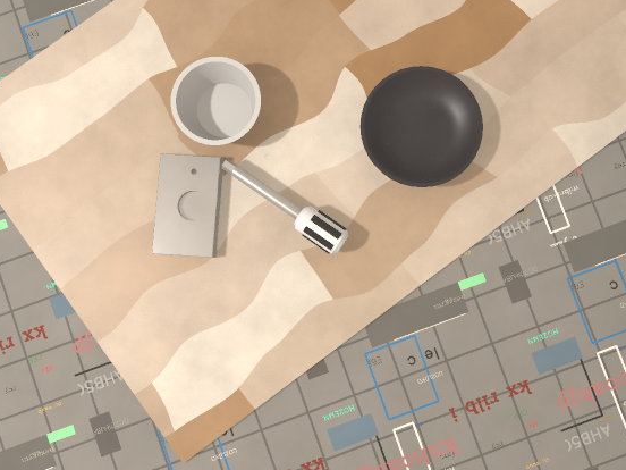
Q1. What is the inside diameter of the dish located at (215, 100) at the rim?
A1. Roughly 6.0 centimeters

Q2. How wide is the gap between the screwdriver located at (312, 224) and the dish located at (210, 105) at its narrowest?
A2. Roughly 1.2 centimeters

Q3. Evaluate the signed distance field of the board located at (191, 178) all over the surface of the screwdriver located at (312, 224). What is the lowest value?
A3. Roughly 0.3 centimeters

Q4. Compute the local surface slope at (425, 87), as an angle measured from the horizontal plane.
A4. Roughly 37 deg

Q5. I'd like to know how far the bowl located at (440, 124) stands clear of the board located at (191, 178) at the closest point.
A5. Roughly 11.3 centimeters

